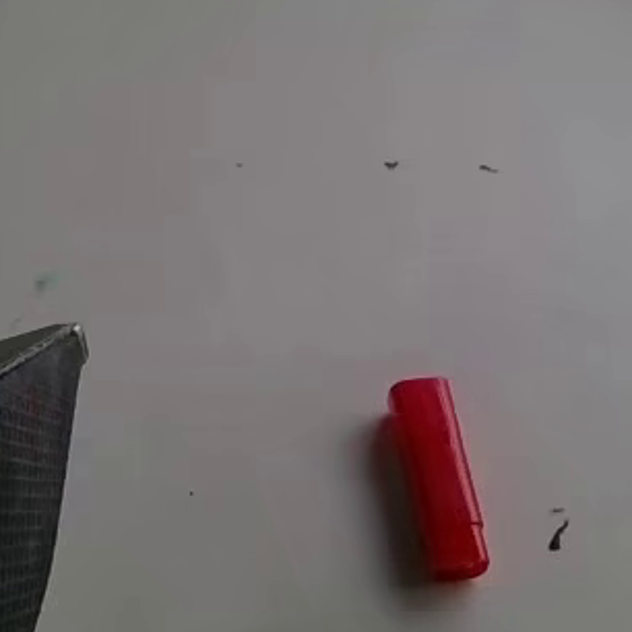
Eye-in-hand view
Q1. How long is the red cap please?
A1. Around 3.4 cm, longest side.

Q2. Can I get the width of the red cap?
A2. Around 1.0 cm across.

